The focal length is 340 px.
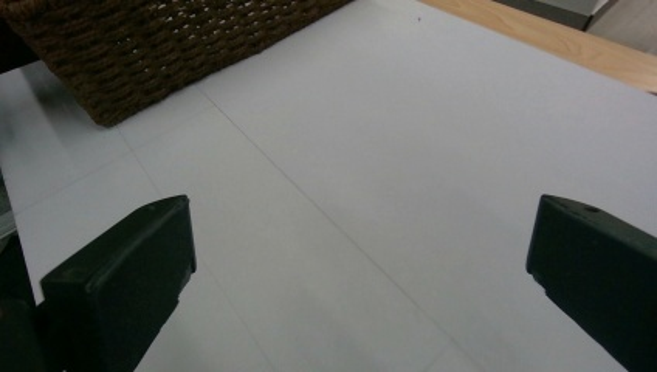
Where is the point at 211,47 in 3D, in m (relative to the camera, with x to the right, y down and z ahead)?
(-0.125, -0.148, 0.360)

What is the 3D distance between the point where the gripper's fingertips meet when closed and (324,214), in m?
0.15

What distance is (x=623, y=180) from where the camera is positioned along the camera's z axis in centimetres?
25.4

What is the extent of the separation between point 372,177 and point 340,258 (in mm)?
73

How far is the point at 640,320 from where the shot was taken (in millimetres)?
63

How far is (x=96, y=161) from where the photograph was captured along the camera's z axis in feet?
1.04

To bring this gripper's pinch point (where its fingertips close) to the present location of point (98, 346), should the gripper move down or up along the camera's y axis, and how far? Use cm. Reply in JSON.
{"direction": "down", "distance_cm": 2.0}

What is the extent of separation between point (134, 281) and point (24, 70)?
0.53 m

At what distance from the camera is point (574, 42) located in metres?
0.40

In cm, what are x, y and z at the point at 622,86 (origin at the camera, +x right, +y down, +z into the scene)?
(27.6, -9.3, 31.4)

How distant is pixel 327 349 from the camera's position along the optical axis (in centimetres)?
20.4

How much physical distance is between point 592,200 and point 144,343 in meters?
0.29

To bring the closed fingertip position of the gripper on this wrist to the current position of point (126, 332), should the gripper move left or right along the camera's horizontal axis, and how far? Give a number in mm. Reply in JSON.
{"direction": "left", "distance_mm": 46}

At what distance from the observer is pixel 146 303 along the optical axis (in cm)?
6.8

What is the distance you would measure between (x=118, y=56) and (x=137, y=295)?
32.5cm

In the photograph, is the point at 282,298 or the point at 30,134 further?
the point at 30,134

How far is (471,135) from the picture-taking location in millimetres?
294

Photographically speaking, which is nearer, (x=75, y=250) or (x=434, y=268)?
(x=434, y=268)

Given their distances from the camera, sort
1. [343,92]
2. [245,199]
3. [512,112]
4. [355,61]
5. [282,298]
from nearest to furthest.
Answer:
[282,298]
[245,199]
[512,112]
[343,92]
[355,61]

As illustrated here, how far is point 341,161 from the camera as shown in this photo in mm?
287

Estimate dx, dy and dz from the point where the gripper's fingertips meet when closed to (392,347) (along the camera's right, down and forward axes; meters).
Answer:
(0.030, 0.091, 0.089)

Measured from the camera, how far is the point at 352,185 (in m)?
0.27

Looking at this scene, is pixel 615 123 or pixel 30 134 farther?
pixel 30 134

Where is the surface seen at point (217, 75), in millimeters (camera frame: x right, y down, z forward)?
(-125, -125, 381)

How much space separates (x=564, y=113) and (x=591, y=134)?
0.03 meters

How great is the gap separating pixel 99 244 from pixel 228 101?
31.1cm

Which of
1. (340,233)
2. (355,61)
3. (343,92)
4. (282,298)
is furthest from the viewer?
(355,61)
